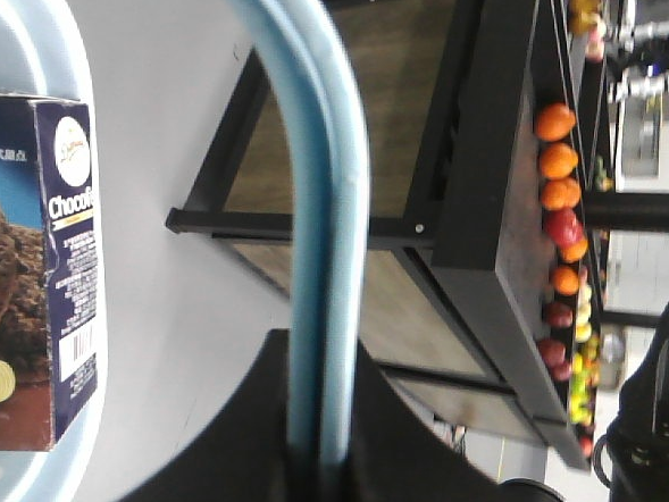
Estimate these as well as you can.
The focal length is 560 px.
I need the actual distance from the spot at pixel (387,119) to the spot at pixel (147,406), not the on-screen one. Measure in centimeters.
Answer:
~83.9 cm.
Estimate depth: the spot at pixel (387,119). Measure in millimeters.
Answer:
~1191 mm.
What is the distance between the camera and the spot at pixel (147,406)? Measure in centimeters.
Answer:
~128.6 cm.
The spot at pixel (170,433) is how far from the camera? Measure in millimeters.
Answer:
~1359 mm.
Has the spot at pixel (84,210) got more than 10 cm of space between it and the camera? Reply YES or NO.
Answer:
YES.
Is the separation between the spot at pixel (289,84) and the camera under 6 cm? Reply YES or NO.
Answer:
NO.
